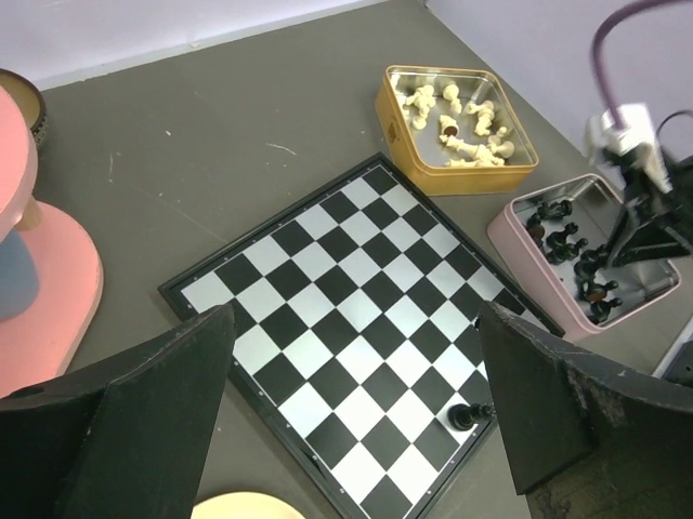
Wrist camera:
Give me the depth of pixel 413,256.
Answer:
484 mm
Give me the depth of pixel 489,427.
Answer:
413 mm
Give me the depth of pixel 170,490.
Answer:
100 mm
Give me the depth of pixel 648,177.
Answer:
365 mm
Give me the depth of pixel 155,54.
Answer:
564 mm
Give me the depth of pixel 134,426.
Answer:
85 mm
